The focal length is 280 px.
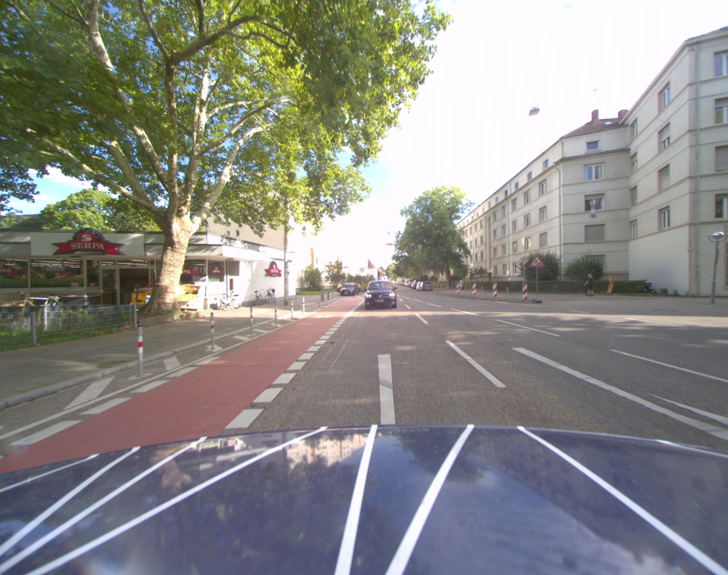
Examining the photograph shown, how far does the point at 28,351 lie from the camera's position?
7.65 meters

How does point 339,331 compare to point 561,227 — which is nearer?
point 339,331

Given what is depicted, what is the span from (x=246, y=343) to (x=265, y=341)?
526 mm

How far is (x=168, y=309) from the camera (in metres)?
11.9

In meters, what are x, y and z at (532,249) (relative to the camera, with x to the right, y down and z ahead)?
(21.06, -4.73, 34.46)

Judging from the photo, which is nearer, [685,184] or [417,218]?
[685,184]

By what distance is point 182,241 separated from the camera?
39.3ft

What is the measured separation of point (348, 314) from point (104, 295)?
12962 millimetres

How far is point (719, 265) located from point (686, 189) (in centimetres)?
524

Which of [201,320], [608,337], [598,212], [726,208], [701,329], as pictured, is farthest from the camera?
[598,212]

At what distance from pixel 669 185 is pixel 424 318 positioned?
894 inches

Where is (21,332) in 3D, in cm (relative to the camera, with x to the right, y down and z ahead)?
(-985, 129, 864)

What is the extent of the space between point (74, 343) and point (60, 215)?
46.4 metres

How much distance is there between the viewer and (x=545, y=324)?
967cm

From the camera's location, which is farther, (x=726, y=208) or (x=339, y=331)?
(x=726, y=208)

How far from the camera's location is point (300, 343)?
8392 mm

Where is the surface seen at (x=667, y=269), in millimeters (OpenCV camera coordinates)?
(22444, -1327, 20052)

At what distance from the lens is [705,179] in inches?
678

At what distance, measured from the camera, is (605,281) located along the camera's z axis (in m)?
24.8

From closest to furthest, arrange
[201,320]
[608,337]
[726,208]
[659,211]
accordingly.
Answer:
1. [608,337]
2. [201,320]
3. [726,208]
4. [659,211]

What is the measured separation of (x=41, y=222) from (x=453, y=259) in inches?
2395

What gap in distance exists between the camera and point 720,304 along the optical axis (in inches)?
573

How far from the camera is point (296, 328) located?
11131 mm
